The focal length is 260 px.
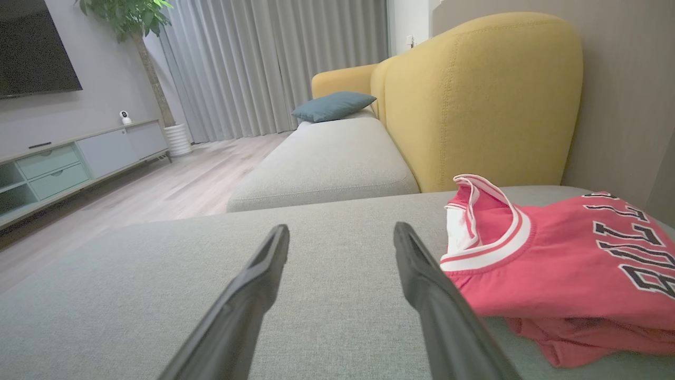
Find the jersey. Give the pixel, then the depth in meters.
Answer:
[559,264], 0.206 meters

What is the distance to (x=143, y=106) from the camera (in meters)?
2.985

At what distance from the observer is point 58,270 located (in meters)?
0.443

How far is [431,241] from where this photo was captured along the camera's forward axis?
1.125 feet

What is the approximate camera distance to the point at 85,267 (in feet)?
1.403

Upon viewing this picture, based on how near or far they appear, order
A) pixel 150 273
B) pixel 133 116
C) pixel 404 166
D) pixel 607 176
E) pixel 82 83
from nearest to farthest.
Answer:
pixel 150 273, pixel 607 176, pixel 404 166, pixel 82 83, pixel 133 116

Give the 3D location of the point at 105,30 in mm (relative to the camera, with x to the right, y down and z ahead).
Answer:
(-2414, -1873, 2540)

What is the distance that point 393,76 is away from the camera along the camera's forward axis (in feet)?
3.805

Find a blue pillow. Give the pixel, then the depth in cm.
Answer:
(333,106), 170.8 cm

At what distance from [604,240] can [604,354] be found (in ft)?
0.316

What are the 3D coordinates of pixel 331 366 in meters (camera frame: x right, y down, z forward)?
(-0.006, 0.134, 0.222)

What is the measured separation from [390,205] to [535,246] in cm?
25.7

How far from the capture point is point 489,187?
0.303 meters

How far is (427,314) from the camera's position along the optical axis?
75mm

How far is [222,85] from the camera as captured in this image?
3561 mm

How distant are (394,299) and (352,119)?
4.808 ft

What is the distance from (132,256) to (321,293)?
360mm

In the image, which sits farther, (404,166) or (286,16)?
(286,16)

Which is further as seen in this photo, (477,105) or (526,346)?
(477,105)
